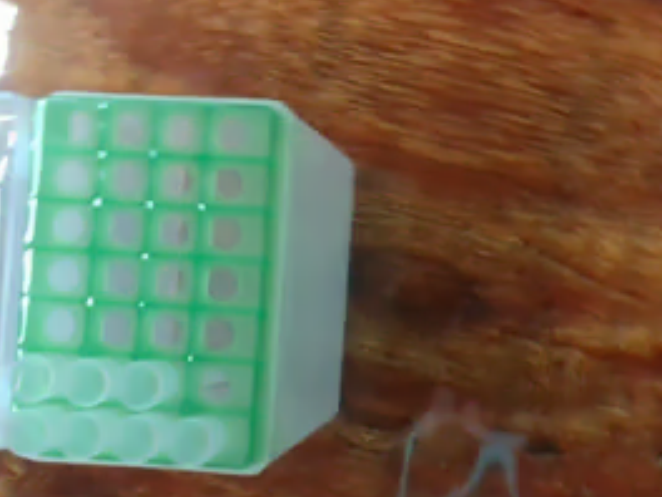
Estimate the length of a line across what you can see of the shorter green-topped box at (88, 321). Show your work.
Actual span ≈ 12.1 cm
Edge pixels: (80, 460), (102, 97)
Span in the image = √((102 − 80)² + (460 − 97)²) = 364 px
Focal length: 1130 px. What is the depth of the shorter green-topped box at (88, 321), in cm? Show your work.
Distance from the camera = focal length × actual span / span in the image = 1130 × 12.1 / 364 = 37.6 cm
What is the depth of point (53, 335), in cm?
37.8
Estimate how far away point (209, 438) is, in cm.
36.8
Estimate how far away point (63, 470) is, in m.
0.52
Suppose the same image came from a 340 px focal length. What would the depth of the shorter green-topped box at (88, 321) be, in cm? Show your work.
Distance from the camera = focal length × actual span / span in the image = 340 × 12.1 / 364 = 11.3 cm
